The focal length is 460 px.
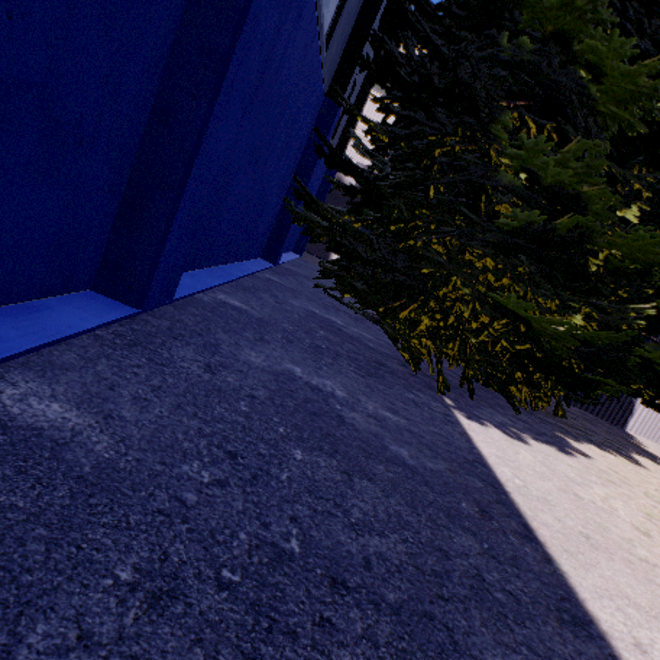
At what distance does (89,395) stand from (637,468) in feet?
31.1

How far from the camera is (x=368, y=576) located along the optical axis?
2326 mm

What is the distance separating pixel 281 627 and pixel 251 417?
1.87 m

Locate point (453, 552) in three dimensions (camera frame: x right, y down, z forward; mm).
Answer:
(807, 1443, 2884)

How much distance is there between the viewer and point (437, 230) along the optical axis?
22.6 feet

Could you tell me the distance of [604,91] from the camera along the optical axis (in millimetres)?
6061

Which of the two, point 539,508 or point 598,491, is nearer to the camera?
point 539,508

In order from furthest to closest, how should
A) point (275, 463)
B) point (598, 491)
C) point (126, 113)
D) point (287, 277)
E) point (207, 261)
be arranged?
point (287, 277) > point (207, 261) > point (598, 491) > point (126, 113) > point (275, 463)

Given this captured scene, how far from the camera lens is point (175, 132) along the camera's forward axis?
447 centimetres

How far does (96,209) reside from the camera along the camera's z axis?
4.24m

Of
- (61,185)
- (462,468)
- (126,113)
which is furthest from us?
(462,468)

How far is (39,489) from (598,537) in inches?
179

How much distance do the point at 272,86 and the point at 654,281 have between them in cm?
795

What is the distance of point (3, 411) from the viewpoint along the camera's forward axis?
2.46m

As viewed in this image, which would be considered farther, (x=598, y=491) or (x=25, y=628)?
(x=598, y=491)

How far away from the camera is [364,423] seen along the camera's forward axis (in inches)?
177

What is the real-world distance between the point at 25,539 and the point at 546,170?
5.80 m

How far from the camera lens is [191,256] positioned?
24.9ft

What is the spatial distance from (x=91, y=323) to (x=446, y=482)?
3.27 m

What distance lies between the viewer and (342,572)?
2.28 metres

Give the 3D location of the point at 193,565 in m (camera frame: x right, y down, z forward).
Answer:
(-0.57, 1.00, 1.96)

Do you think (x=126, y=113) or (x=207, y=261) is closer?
(x=126, y=113)

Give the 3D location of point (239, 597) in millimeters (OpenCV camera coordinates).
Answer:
(-369, 1108, 1891)
